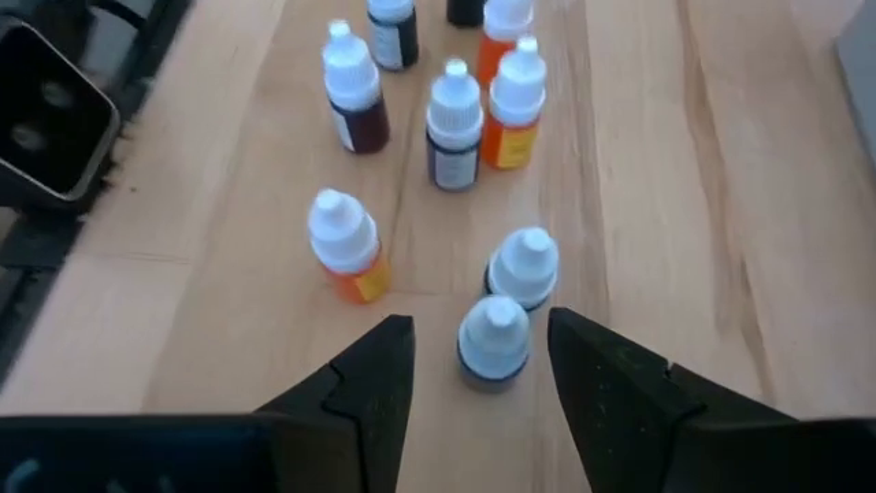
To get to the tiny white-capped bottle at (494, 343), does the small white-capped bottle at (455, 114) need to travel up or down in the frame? down
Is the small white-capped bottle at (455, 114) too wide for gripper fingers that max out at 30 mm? no
